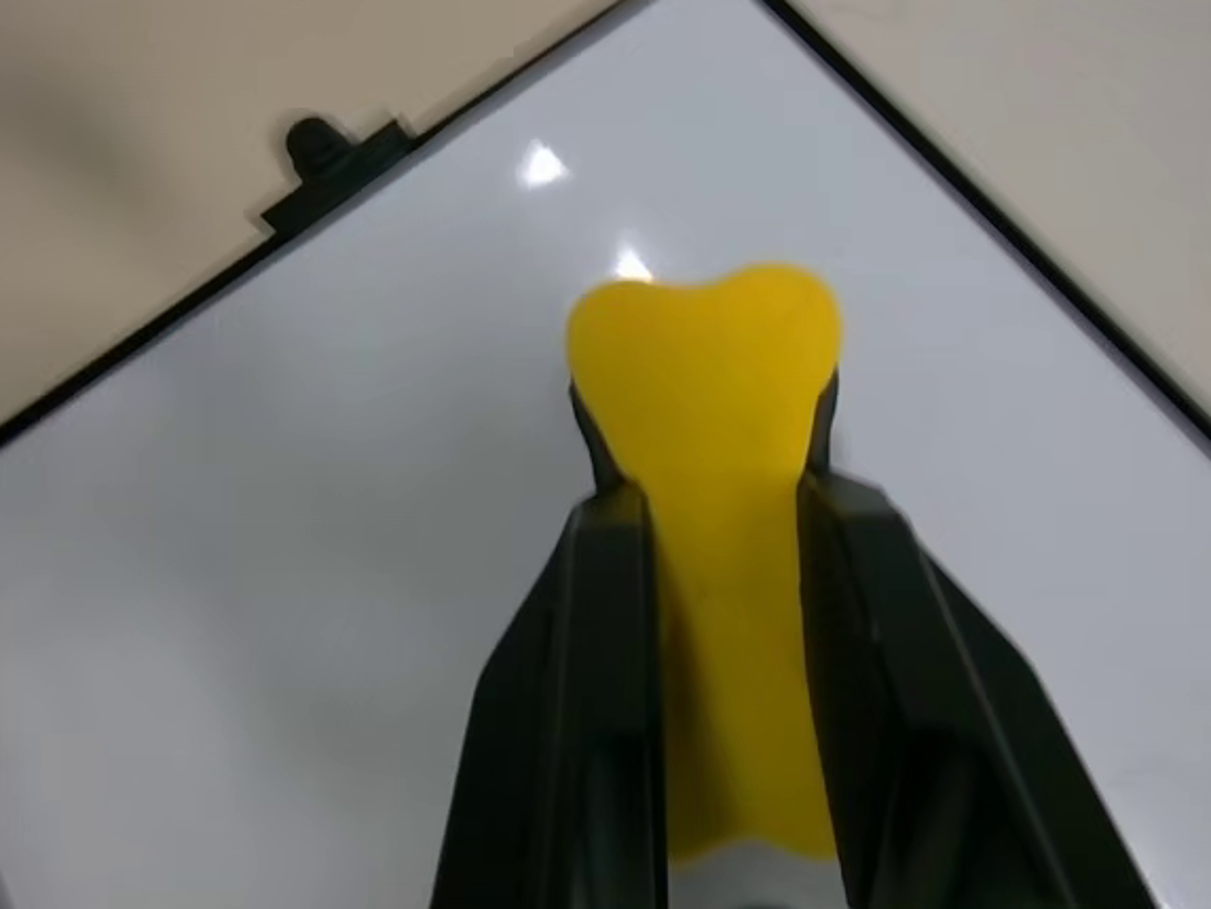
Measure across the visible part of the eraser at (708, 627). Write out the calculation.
Actual size ≈ 6.8 cm
Edges: (704, 285), (711, 851)
Apparent size = √((711 - 704)² + (851 - 285)²) = 566 px
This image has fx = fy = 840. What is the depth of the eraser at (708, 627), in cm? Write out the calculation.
Depth = focal length · actual size / apparent size = 840 · 6.8 / 566 = 10.1 cm
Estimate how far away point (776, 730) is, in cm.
9.2
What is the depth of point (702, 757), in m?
0.092
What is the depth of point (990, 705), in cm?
6.4
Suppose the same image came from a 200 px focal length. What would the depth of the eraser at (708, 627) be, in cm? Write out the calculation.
Depth = focal length · actual size / apparent size = 200 · 6.8 / 566 = 2.4 cm
